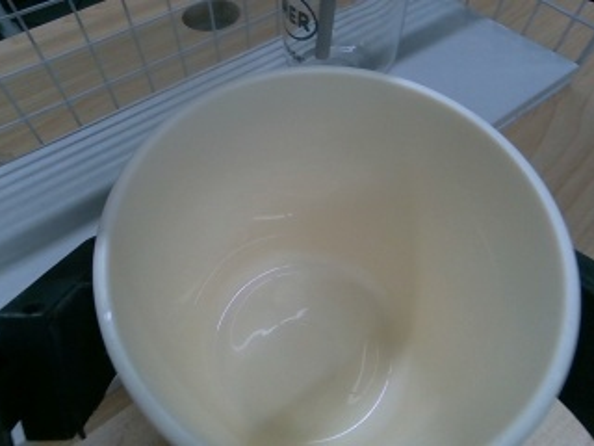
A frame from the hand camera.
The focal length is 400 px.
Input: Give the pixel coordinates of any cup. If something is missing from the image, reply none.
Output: (x=327, y=270)
